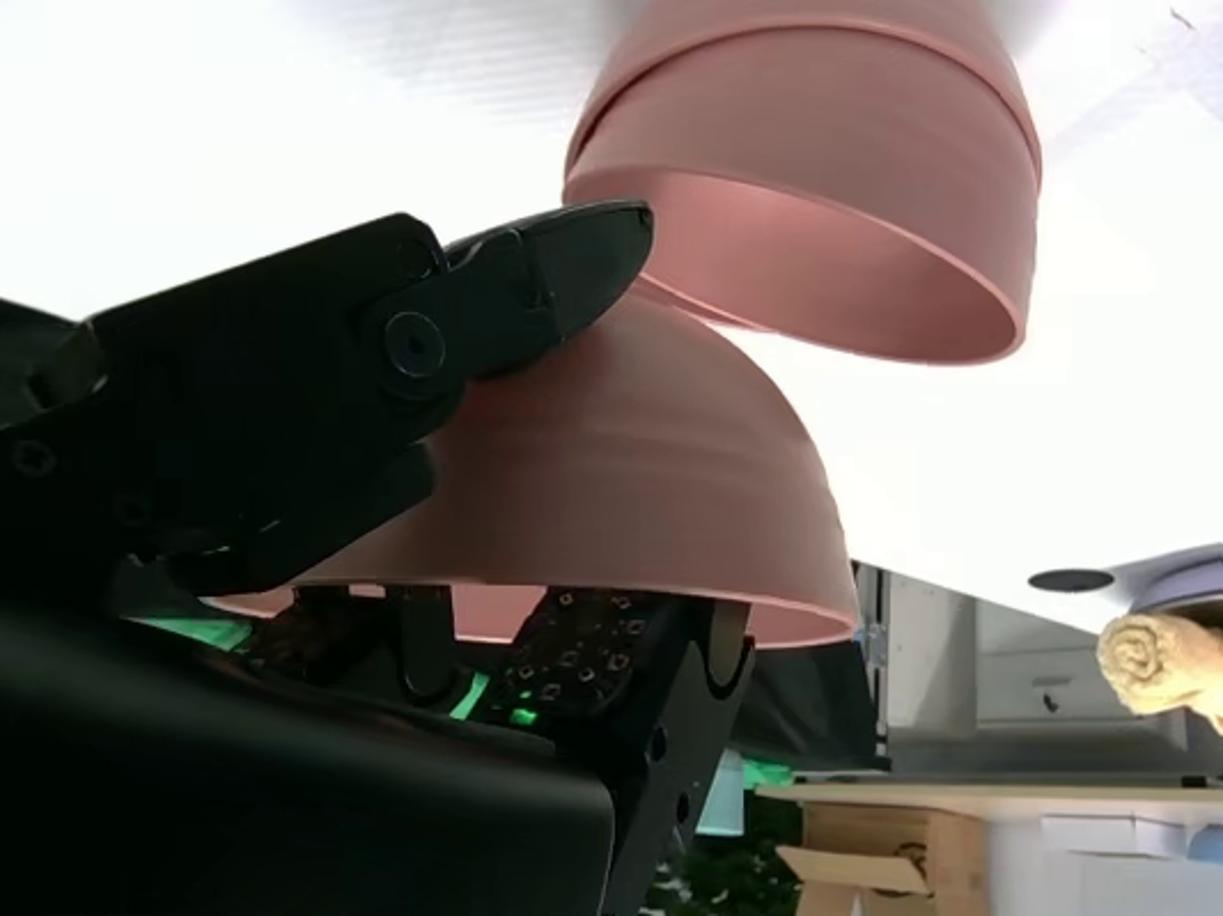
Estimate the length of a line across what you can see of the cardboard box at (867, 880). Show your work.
Actual span ~ 39.1 cm
Opposite edges: (800, 877), (988, 888)
Span in the image = sqrt((988 - 800)**2 + (888 - 877)**2) = 188 px
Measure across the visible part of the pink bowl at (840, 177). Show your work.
Actual span ~ 10.1 cm
Opposite edges: (567, 181), (1038, 181)
Span in the image = 1038 - 567 = 471 px
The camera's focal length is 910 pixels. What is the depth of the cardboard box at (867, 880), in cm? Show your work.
Distance from the camera = focal length * actual span / span in the image = 910 * 39.1 / 188 = 189.3 cm
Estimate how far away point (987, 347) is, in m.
0.227
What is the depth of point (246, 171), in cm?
32.4
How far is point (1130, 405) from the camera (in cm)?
40.6
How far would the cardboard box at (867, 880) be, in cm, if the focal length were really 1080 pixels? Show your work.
Distance from the camera = focal length * actual span / span in the image = 1080 * 39.1 / 188 = 224.6 cm
